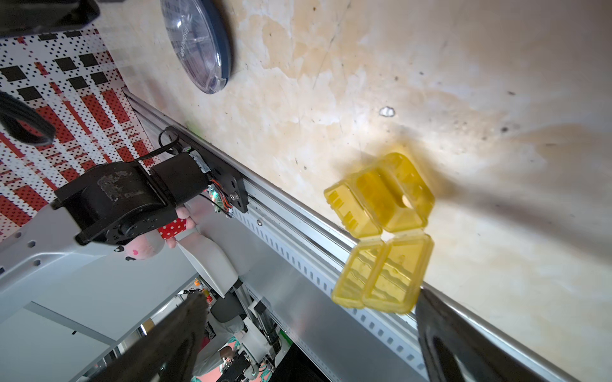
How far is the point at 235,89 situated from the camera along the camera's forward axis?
193 mm

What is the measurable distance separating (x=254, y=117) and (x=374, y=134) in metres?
0.115

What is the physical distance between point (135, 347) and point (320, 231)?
0.168 m

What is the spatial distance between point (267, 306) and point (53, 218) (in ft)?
1.645

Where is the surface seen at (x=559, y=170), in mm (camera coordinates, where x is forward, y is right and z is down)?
(82, 96, -6)

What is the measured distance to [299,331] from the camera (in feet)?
1.609

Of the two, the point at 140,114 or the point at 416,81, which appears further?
the point at 140,114

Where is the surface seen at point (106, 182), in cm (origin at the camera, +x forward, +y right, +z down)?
(24.3, -22.9, -0.6)

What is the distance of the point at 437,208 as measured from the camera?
0.122 metres

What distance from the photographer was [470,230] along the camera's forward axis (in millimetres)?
116

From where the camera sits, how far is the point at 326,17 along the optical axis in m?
0.110

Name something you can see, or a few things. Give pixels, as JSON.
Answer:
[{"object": "small amber pillbox", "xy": [380, 231]}]

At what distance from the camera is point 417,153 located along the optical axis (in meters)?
0.114

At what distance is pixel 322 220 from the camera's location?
20.6 cm

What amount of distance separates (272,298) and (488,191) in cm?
50.5

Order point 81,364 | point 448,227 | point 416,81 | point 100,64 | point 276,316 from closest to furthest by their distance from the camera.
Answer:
point 416,81 < point 448,227 < point 100,64 < point 276,316 < point 81,364

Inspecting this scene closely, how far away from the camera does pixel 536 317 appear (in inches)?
4.54

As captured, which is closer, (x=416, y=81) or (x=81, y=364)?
(x=416, y=81)
